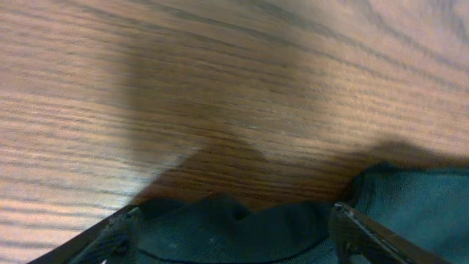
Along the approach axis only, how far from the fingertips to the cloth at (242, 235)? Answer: ~28 mm
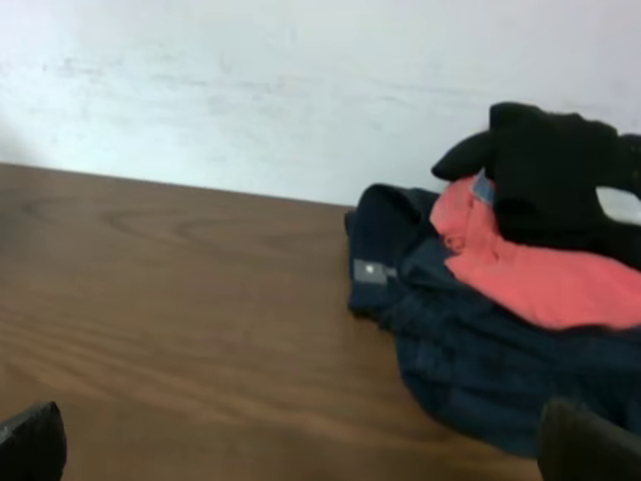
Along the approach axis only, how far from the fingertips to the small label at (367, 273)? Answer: ~318 mm
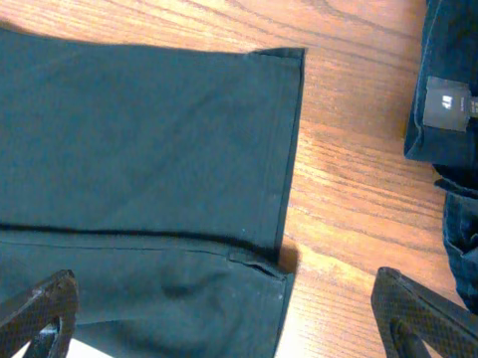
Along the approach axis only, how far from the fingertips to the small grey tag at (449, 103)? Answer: ~163 mm
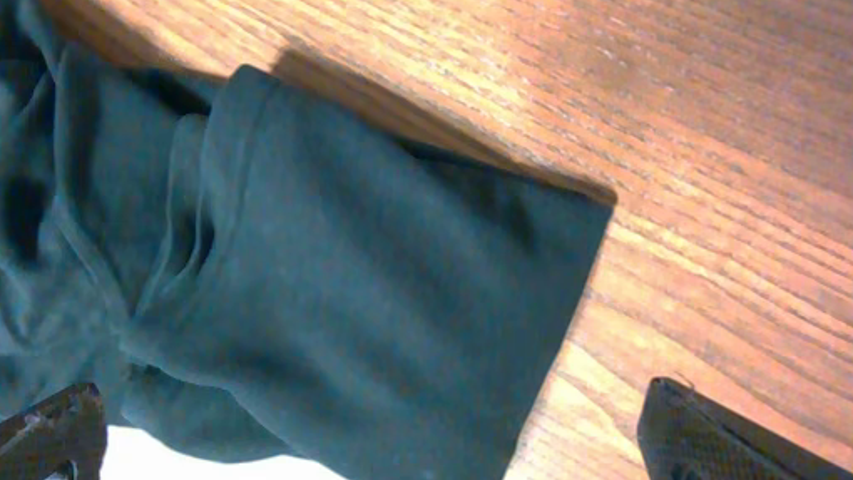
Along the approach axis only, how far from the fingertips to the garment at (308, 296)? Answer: ~134 mm
